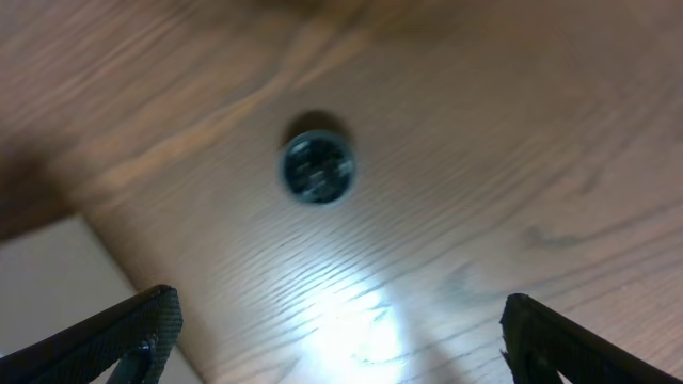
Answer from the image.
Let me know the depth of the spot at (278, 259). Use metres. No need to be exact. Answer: 0.27 metres from the camera.
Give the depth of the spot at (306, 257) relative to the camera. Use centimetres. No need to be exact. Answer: Somewhere near 27 centimetres.
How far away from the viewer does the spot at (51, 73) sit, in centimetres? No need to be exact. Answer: It's 24 centimetres away.
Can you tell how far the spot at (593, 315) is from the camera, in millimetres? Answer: The depth is 283 millimetres.
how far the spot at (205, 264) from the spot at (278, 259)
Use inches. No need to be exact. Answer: 2 inches
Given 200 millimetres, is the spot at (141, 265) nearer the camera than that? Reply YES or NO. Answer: NO
